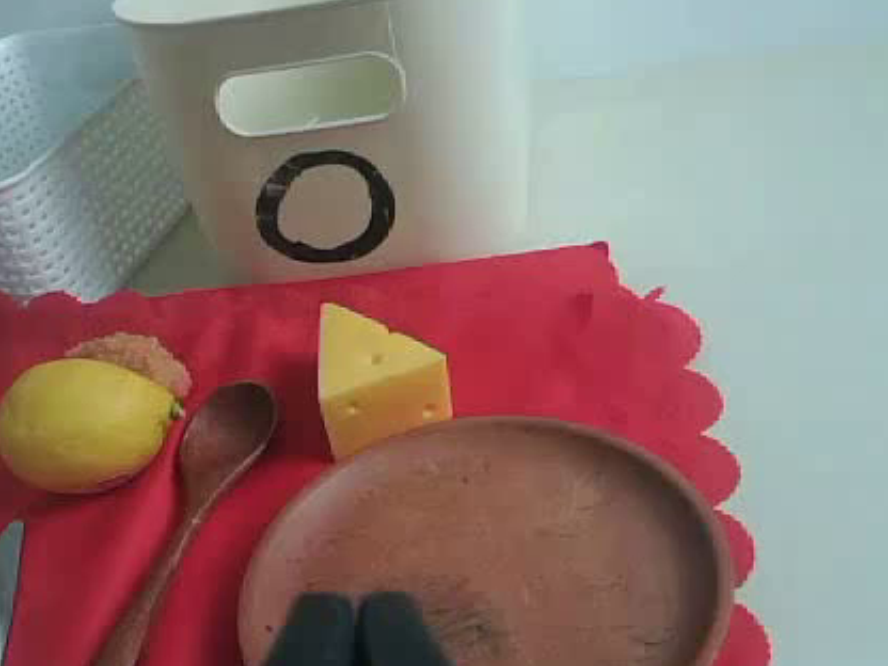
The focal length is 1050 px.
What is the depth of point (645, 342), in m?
0.42
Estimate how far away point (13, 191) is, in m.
0.48
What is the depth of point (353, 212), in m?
0.47
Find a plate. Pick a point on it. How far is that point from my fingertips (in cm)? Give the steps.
Where the fingertips would meet: pixel (344, 656), depth: about 12.0 cm
Plate: pixel (526, 573), depth: about 33.1 cm
Forward = object depth - fingertip depth = 33.1 - 12.0 = 21.1 cm
Right of the fingertips: about 5.6 cm
Down from the fingertips: about 3.0 cm
Straight-line distance = sqrt(forward^2 + right^2 + down^2) = sqrt(21.1^2 + 5.6^2 + 3.0^2) = 22.0 cm
